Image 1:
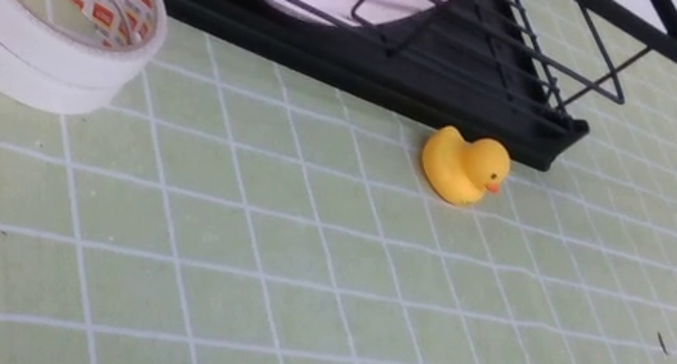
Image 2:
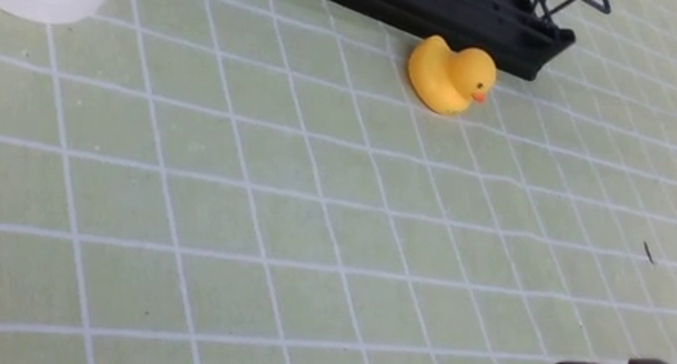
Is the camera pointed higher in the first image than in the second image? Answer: Yes
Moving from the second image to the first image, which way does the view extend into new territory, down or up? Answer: Up
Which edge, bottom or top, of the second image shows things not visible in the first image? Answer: Bottom
